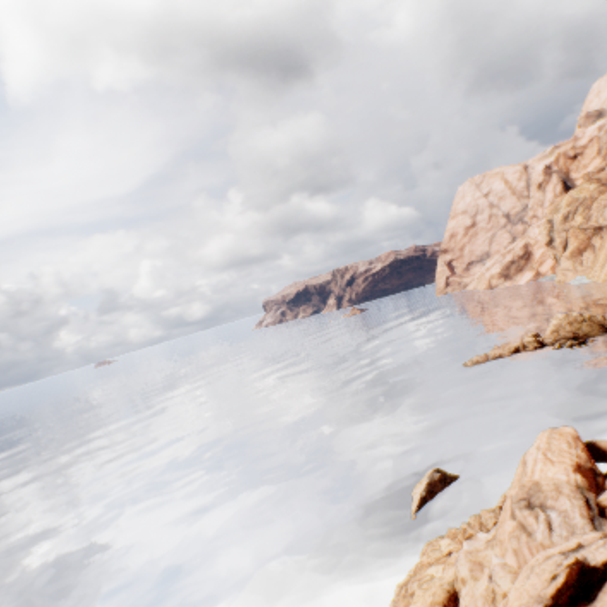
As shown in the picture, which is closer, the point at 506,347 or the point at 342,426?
the point at 342,426

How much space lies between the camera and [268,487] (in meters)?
35.4

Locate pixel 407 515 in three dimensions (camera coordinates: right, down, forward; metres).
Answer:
(5.02, 10.23, 25.87)

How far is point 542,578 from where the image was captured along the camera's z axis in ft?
34.0

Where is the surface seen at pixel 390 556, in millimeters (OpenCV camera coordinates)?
(3682, 10709, 22655)

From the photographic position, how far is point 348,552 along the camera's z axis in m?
24.0

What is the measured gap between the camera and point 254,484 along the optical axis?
36.9 m

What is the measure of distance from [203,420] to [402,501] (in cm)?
4193

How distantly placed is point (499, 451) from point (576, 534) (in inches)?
728

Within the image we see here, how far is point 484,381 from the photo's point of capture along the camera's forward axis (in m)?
45.5

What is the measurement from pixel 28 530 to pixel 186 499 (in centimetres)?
1392

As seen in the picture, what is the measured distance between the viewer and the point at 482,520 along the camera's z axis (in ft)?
52.7

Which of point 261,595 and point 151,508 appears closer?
point 261,595

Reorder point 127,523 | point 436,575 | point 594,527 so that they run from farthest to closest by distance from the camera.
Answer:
point 127,523 → point 436,575 → point 594,527

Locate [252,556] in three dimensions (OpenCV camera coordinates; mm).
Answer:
(-2434, 12413, 26470)

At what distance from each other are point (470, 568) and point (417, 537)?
965 centimetres

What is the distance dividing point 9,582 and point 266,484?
16.2 meters

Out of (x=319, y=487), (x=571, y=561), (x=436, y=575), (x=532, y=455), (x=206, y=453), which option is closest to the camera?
(x=571, y=561)

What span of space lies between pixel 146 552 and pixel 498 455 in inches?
807

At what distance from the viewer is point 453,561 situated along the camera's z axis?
1627cm

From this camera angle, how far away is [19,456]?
8056 centimetres

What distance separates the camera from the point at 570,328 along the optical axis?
50.1 m
